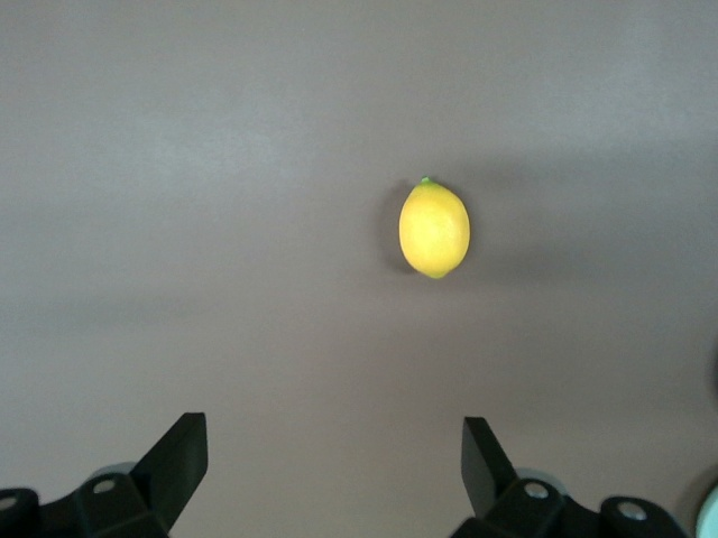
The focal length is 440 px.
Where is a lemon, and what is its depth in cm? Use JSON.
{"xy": [434, 218], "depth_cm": 38.3}
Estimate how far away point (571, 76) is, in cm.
40.6
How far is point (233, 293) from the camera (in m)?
0.462
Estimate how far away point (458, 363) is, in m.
0.478
